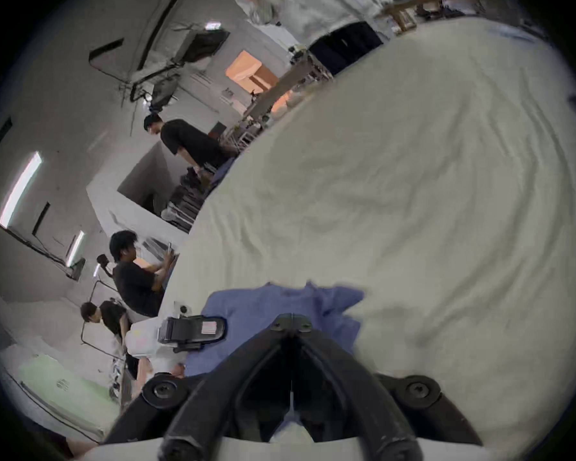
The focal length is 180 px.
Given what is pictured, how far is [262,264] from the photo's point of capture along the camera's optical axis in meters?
0.311

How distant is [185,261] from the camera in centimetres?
75.9

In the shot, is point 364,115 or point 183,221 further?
point 183,221

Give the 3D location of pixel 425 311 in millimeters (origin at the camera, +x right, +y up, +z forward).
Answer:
(115, -67, 115)

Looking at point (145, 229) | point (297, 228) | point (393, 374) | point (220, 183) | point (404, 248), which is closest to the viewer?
point (393, 374)

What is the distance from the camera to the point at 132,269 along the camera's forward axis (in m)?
1.088

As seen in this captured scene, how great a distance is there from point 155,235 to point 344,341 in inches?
187.17

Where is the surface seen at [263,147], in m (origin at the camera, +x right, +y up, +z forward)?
(-0.110, 0.367, 0.753)

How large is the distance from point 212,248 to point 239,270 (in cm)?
23.0

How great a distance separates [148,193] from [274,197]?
6.784 meters

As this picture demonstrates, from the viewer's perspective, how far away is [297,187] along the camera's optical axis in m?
0.347

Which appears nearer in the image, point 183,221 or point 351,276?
point 351,276

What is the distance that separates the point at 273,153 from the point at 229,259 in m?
0.370

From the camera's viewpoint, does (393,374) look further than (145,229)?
No

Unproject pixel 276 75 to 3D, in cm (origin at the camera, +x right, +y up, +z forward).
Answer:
(-41.1, 511.1, 463.7)

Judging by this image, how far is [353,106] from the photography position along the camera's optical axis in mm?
352

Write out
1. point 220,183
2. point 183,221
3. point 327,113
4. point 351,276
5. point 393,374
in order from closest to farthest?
point 393,374, point 351,276, point 327,113, point 220,183, point 183,221

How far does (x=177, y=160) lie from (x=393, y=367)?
594.4 cm

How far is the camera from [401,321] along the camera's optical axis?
0.126 m

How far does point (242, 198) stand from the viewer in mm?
552

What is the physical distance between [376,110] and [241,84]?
690.9cm

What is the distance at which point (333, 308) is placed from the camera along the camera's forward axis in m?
0.176

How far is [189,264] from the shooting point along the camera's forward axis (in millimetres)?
674
